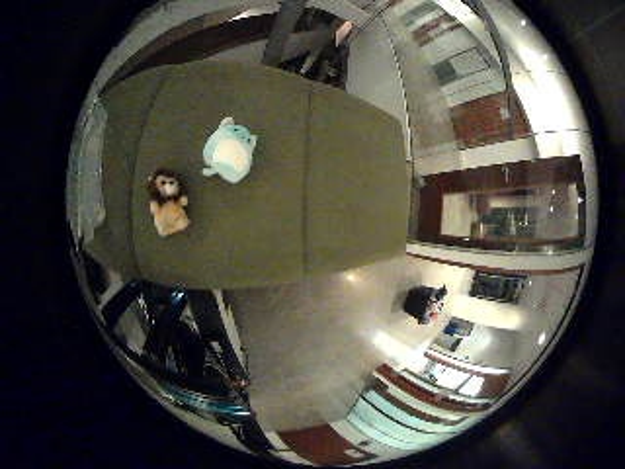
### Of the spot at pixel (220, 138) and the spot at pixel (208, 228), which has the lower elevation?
the spot at pixel (208, 228)

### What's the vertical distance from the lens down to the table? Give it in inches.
16.8 inches

